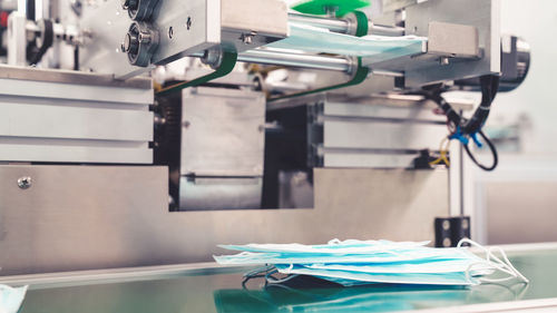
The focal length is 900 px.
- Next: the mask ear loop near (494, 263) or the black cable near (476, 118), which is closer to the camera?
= mask ear loop
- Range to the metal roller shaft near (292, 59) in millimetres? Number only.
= 765
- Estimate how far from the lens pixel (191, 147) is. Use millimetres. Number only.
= 806
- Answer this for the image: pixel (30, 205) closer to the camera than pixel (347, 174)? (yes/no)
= yes
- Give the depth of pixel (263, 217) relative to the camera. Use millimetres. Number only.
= 815
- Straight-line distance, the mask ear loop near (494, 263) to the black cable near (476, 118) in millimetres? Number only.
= 183
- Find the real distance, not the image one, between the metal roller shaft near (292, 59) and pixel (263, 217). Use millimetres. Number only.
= 149
